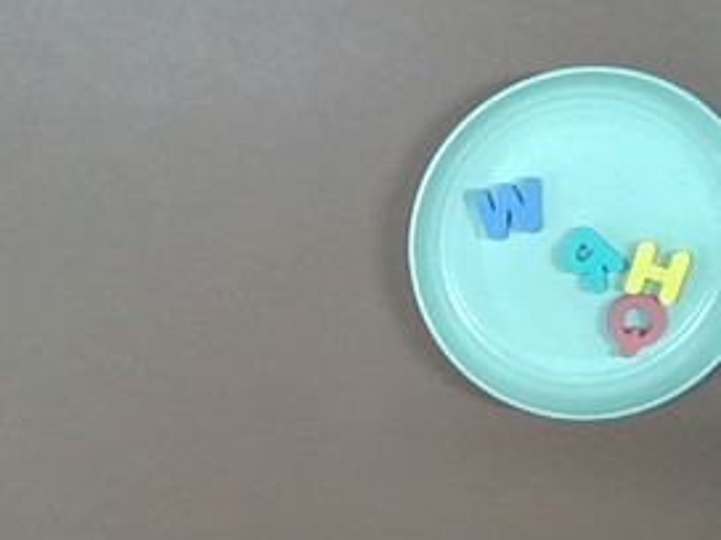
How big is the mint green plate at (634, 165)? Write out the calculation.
Physical size ≈ 20.0 cm
Opposite edges: (461, 371), (716, 116)
Size in the image = √((716 − 461)² + (371 − 116)²) = 361 px
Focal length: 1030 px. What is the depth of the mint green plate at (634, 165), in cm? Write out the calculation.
Distance = focal length × physical size ÷ size in the image = 1030 × 20.0 ÷ 361 = 57.1 cm
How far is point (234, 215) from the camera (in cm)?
61.8
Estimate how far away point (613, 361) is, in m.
0.61
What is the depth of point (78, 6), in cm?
60.1
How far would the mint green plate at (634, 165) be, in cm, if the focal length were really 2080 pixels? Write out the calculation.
Distance = focal length × physical size ÷ size in the image = 2080 × 20.0 ÷ 361 = 115.2 cm
